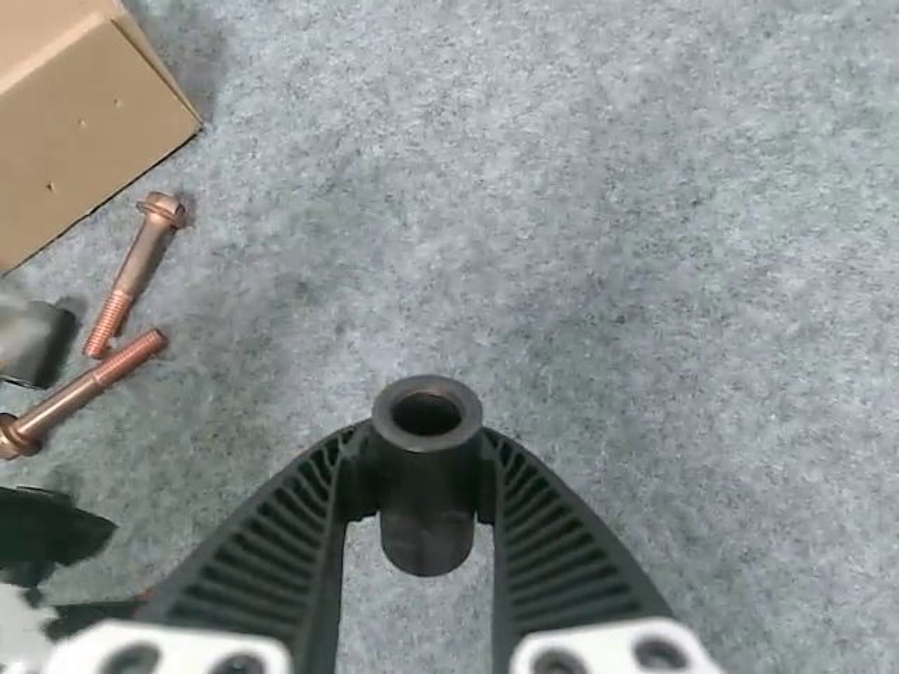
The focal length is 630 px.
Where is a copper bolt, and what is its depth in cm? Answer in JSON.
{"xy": [163, 211], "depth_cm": 27.3}
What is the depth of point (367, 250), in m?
0.26
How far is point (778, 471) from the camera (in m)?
0.21
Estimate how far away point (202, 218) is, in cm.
28.4
